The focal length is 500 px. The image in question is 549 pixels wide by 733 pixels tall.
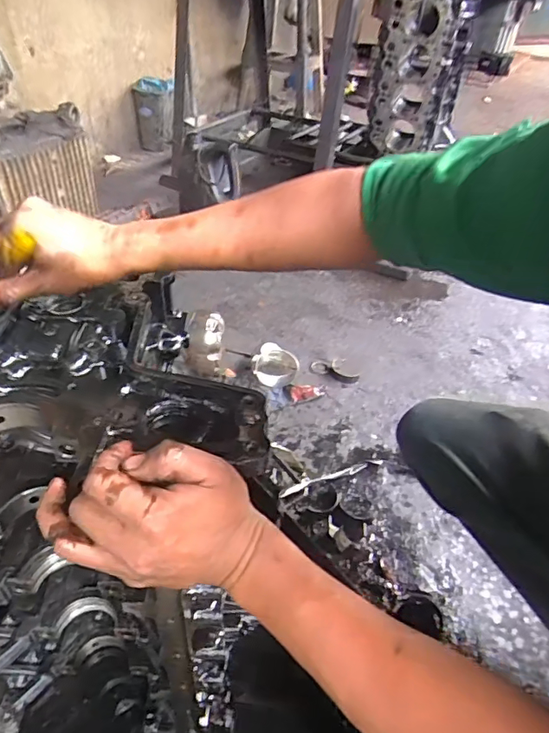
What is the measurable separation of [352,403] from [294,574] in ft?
2.698

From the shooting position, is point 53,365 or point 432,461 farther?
point 432,461

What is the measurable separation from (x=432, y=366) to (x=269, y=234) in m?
0.920

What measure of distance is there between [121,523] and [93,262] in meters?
0.223

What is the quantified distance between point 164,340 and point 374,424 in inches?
24.49

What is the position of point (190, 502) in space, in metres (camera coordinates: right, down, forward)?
(-0.049, 0.081, 0.294)

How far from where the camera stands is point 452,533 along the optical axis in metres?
0.864

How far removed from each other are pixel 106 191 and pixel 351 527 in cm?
181.0

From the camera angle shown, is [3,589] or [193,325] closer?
[3,589]

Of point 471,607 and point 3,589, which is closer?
point 3,589

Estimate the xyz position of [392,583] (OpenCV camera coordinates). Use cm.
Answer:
(18.5, 34.0, 77.9)

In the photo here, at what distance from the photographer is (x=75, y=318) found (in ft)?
1.515

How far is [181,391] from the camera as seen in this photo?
40.7 centimetres

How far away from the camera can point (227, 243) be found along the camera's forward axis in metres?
0.421

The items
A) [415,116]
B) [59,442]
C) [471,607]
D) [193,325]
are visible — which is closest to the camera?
[59,442]

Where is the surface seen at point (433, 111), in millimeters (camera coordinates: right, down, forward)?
(537, -862, 1678)

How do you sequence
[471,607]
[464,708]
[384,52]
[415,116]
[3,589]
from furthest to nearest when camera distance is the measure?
[415,116], [384,52], [471,607], [3,589], [464,708]

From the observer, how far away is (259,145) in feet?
6.856

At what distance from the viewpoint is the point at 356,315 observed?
1.422 metres

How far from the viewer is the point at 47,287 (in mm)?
409

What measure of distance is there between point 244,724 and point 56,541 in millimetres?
890

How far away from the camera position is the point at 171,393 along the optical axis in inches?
16.08

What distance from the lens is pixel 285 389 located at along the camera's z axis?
110.9 cm
